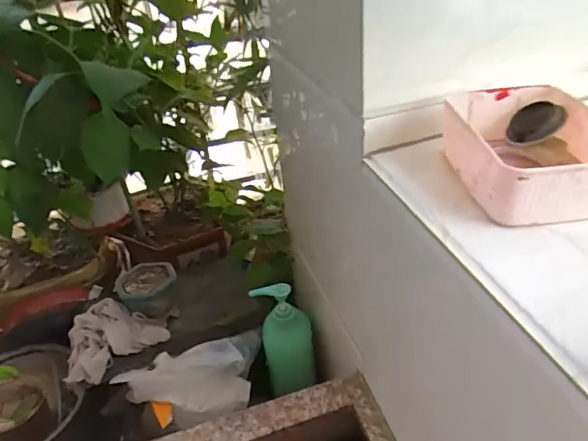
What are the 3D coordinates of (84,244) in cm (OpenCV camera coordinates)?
(-38.3, 4.4, 89.1)

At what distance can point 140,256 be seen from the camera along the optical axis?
0.951 metres

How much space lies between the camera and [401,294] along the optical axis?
89.5 centimetres

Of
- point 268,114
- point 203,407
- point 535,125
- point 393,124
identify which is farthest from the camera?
point 268,114

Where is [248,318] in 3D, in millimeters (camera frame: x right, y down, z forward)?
(-73, 158, 781)

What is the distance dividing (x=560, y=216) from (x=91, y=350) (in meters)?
0.655

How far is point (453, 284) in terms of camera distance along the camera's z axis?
0.837 m

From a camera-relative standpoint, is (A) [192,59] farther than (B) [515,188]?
Yes

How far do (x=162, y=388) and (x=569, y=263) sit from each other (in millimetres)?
567

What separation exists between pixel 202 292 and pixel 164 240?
0.162m

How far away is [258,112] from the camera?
1.016 meters

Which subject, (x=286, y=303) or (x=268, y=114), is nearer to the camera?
(x=286, y=303)

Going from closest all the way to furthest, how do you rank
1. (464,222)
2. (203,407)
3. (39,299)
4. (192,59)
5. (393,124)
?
(464,222) → (393,124) → (203,407) → (39,299) → (192,59)

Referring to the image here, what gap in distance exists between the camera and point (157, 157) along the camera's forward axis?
2.284ft

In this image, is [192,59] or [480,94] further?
[192,59]

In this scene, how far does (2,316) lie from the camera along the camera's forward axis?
0.839 metres

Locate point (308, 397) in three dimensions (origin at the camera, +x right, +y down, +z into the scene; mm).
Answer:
(18, 207, 562)

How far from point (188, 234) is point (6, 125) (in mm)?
360

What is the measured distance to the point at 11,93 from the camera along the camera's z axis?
680mm

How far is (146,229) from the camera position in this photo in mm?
951

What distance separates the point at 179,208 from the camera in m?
1.021

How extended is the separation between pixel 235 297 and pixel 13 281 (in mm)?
405

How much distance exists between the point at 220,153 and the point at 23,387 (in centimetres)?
60.2
